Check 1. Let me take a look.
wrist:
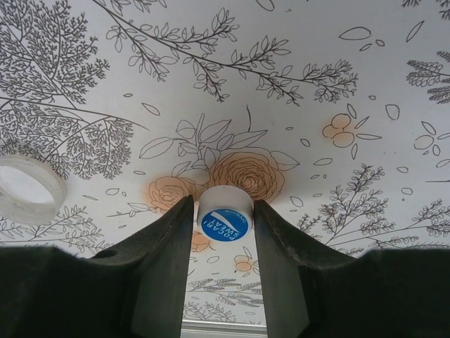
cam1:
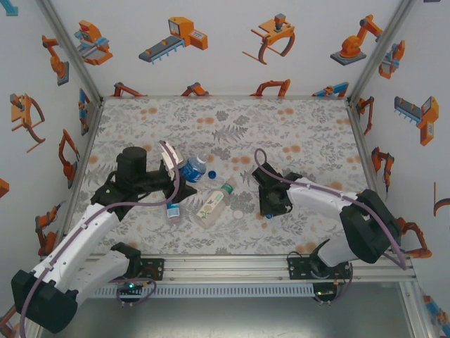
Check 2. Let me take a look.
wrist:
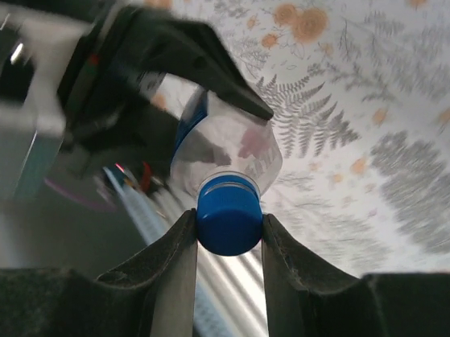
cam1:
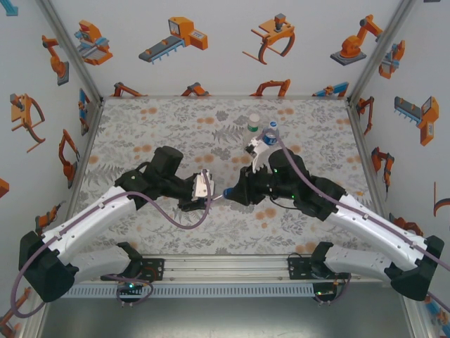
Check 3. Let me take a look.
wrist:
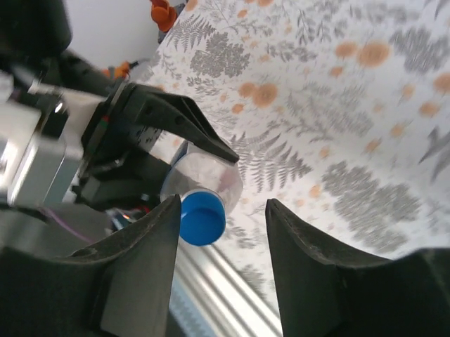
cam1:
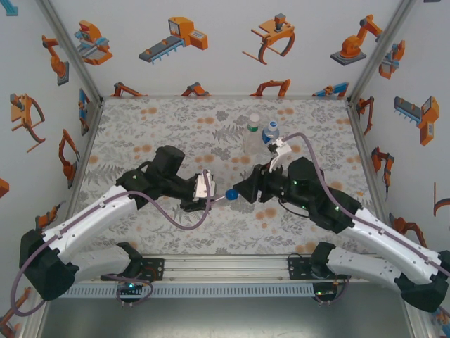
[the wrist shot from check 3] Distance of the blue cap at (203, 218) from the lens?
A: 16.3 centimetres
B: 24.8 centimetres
A
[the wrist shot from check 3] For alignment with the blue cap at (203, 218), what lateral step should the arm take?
Left: 1.2 centimetres
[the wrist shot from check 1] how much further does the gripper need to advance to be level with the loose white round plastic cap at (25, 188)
0.6 centimetres
